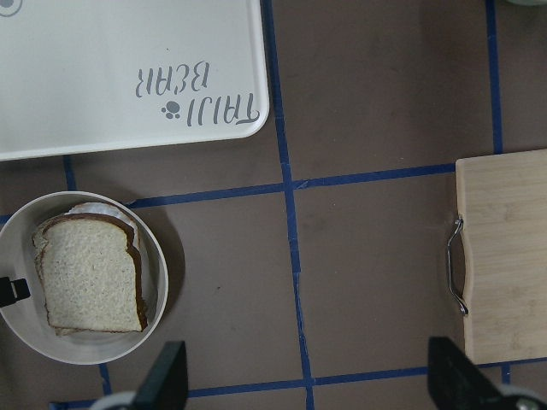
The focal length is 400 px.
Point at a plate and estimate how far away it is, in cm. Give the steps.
Position in the image: (82, 348)
Opposite edges: (84, 192), (84, 364)
Apparent size = 364 - 192 = 172 px
Physical size ~ 19.8 cm
Distance from the camera = focal length * physical size / apparent size = 400 * 19.8 / 172 = 46.0 cm
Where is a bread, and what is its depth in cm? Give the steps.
Position in the image: (88, 256)
Opposite edges: (40, 277), (140, 267)
Apparent size = sqrt((140 - 40)**2 + (277 - 267)**2) = 100 px
Physical size ~ 11.1 cm
Distance from the camera = focal length * physical size / apparent size = 400 * 11.1 / 100 = 44.4 cm
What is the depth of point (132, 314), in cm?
43.6
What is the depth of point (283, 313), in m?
0.47
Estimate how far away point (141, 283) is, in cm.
46.3
